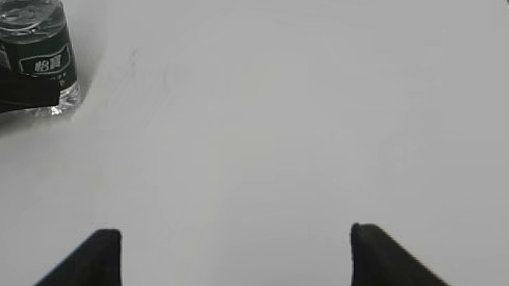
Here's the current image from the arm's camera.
Q: How far should the end effector advance along its axis to be level with the bottle near [26, 29] in m? Answer in a sentence.
A: Ignoring sideways offset, the bottle near [26, 29] is ahead of the fingertips along the tool axis by 0.30 m.
Q: What's the planar correction from the current tool axis to the bottle near [26, 29] in m? Answer in a sentence.
A: For the TCP to aim directly at the bottle near [26, 29], the required in-plane correction is 0.15 m left and 0.00 m up.
